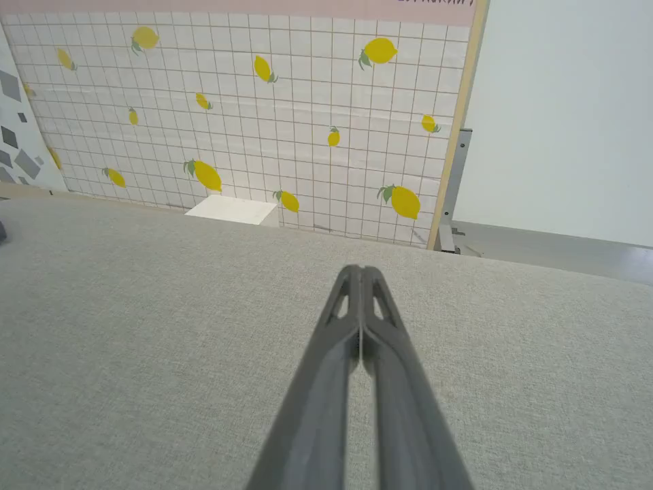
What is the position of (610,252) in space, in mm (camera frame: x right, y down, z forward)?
(914, 23, 1003)

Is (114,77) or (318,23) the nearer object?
(318,23)

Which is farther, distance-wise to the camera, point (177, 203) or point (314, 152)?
point (177, 203)

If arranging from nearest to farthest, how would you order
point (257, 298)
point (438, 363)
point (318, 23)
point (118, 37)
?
point (438, 363) < point (257, 298) < point (318, 23) < point (118, 37)

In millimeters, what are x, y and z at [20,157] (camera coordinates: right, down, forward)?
(-1059, -304, 1194)

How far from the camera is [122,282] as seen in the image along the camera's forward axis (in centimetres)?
35.8

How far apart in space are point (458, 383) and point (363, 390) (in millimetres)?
81

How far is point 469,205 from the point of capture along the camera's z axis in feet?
3.447

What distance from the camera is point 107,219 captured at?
0.482 meters

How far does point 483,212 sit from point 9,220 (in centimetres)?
111.1

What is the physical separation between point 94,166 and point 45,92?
0.241 m

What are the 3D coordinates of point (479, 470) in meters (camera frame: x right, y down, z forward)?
(0.098, 0.144, 0.206)

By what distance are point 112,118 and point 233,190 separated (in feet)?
1.334

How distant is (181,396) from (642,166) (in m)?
1.204

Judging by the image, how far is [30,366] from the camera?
271mm

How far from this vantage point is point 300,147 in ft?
2.965

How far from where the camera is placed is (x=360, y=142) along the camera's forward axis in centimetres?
85.0

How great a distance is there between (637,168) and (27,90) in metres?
1.807

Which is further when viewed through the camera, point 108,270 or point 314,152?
point 314,152

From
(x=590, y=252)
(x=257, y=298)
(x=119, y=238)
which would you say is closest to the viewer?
(x=257, y=298)

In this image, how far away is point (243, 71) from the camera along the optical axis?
838mm

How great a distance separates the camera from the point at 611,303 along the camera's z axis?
0.353 m

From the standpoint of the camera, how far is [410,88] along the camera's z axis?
0.753 m
